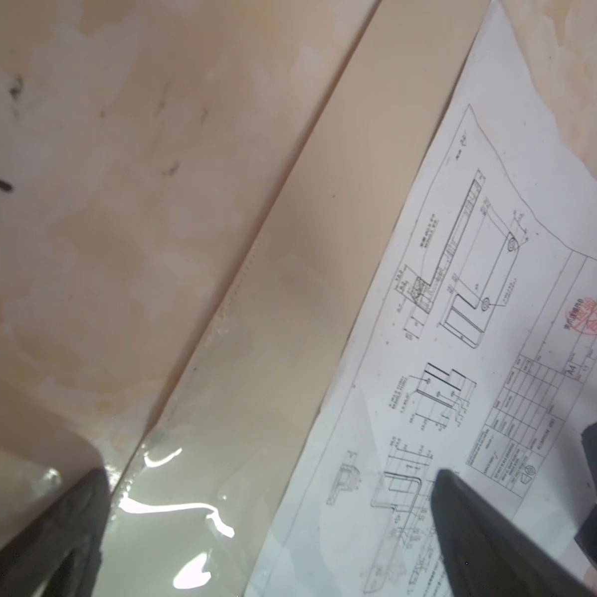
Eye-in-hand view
Question: How far is the drawing sheet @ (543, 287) beyond where the jaws currently end, along the gripper axis, in inches? Use a full sentence.
Answer: Depth-wise, along the approach, the drawing sheet lies in front of the fingers by 5.3in.

Question: how far left-right is the drawing sheet relative to the hand
[inches] Use a full sentence.
Answer: Centering the tool tip on the drawing sheet calls for a sideways translation of 7.1in to the right.

